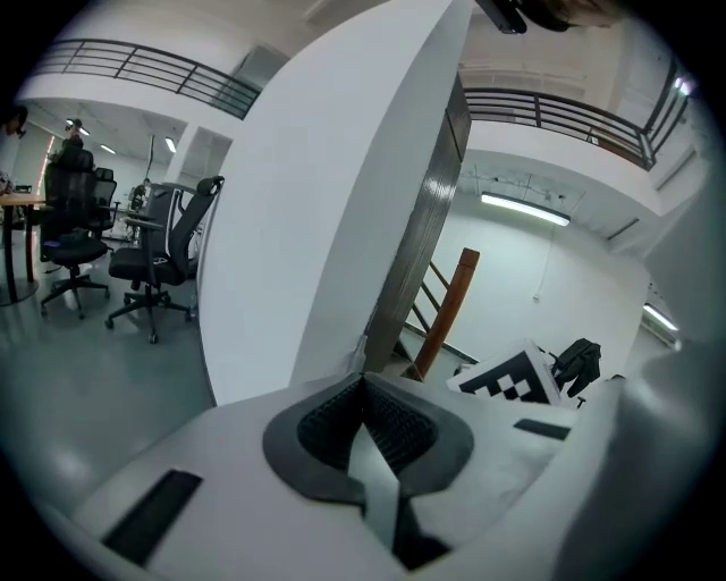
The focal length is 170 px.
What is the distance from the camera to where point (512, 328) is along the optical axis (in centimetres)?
198.3

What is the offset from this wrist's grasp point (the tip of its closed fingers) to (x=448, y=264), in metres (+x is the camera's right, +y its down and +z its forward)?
(1.421, -0.470, 2.479)

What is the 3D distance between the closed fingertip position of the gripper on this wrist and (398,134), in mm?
219

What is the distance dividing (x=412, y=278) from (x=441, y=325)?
4.195 ft

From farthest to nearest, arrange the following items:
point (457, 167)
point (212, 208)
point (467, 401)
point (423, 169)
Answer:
1. point (212, 208)
2. point (457, 167)
3. point (423, 169)
4. point (467, 401)

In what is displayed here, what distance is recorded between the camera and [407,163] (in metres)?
0.168

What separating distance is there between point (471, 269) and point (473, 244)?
1.492 meters

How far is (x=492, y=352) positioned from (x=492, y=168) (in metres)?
2.488

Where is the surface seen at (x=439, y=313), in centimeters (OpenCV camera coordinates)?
(68.1, 19.8, 139.4)

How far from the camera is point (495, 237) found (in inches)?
85.05

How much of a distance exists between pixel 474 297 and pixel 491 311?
0.325 m

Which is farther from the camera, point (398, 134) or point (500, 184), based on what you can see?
point (500, 184)

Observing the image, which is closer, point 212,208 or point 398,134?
point 398,134

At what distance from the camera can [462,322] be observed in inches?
95.35

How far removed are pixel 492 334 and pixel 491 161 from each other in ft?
7.397

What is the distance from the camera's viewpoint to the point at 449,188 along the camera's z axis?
275mm

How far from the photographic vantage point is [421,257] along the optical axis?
288 mm

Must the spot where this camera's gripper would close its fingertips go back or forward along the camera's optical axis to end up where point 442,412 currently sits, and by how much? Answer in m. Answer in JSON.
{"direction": "back", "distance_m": 0.025}

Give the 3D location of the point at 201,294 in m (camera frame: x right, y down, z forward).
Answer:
(-1.095, 0.026, 0.939)

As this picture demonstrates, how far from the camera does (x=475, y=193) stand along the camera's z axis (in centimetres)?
228.3

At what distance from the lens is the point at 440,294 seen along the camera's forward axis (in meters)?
2.597

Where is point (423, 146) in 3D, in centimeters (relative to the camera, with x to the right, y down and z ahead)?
(7.8, -17.8, 16.9)

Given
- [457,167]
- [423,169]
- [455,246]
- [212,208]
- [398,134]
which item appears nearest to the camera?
[398,134]

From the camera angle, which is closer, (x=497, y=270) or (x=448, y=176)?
(x=448, y=176)

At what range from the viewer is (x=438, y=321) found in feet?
4.551

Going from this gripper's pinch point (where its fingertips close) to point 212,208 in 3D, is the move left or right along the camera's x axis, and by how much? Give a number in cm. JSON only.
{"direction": "left", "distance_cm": 116.8}

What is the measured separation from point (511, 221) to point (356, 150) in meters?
3.085
